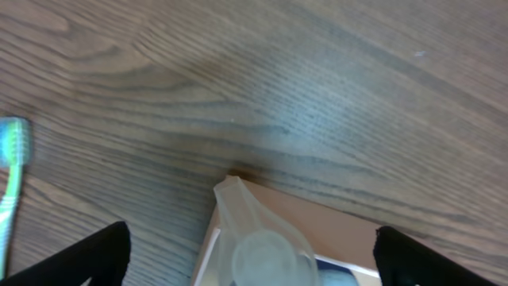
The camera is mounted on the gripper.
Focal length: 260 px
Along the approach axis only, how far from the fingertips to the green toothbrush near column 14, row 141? 98 millimetres
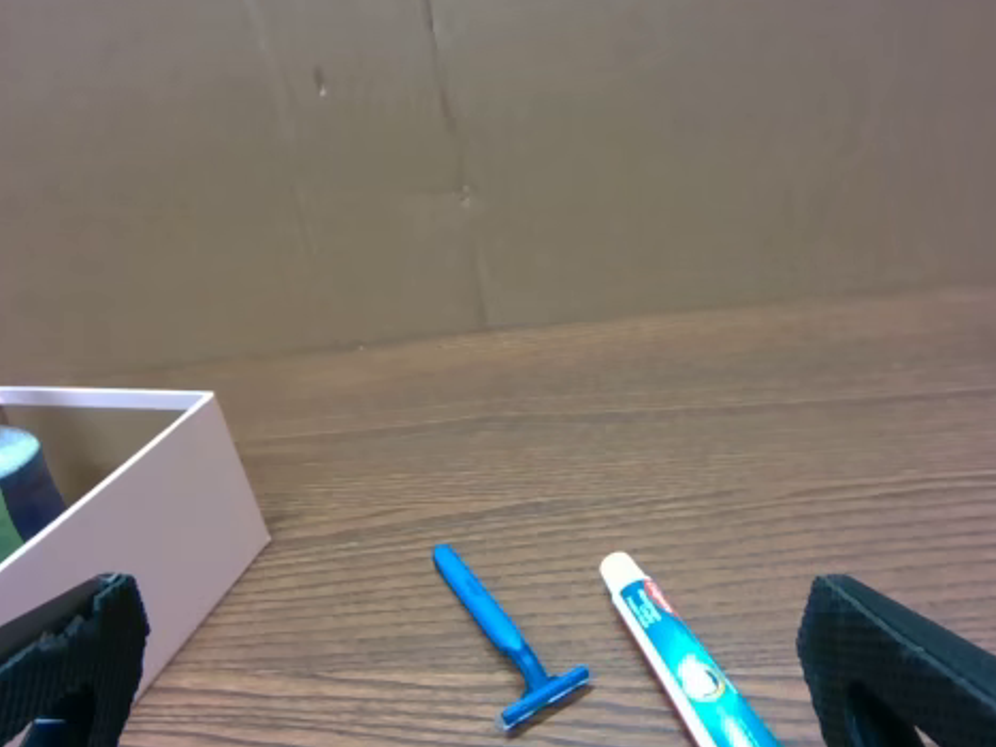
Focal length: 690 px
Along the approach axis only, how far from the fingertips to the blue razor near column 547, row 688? 130 millimetres
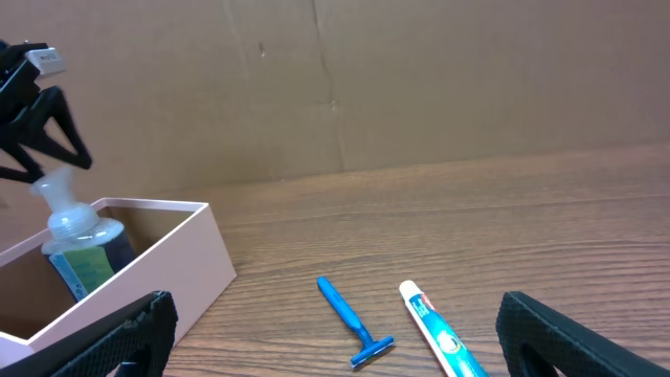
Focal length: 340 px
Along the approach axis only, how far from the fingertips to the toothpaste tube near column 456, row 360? 103 millimetres
